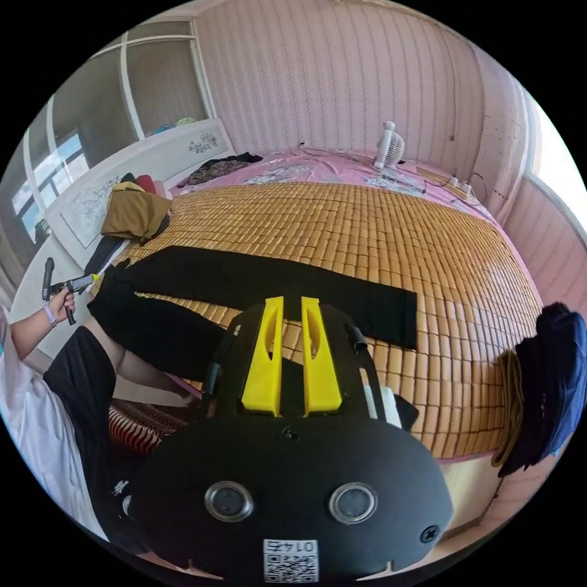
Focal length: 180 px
| line length the spot at pixel 361,397 to the spot at pixel 390,381 (cm) | 22.6 |
| camera-to-spot at pixel 182,338 distance (cm) | 29.6 |
| the spot at pixel 235,291 depth value (cm) | 36.0 |
| camera range to the spot at pixel 390,381 (cm) | 22.3 |
| the spot at pixel 361,397 camera depth (cm) | 5.7 |
| the spot at pixel 214,206 depth estimate (cm) | 69.4 |
